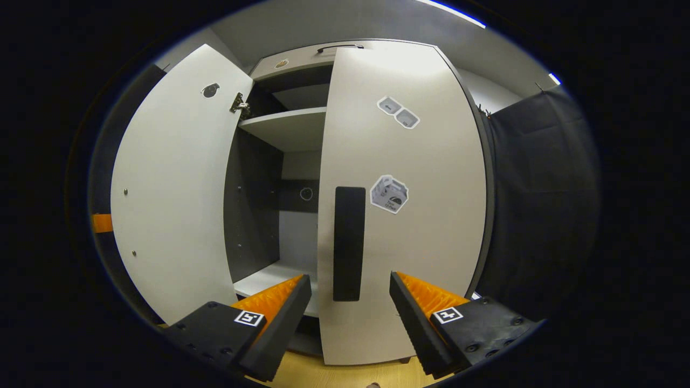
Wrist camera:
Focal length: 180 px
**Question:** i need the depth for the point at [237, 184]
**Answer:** 34 cm

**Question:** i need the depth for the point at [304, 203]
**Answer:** 53 cm

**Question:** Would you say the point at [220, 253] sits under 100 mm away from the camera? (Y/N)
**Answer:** N

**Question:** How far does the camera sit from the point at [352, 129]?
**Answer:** 22 cm

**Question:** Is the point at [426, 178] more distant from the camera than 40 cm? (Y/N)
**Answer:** N

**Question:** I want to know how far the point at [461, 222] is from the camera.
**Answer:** 20 cm

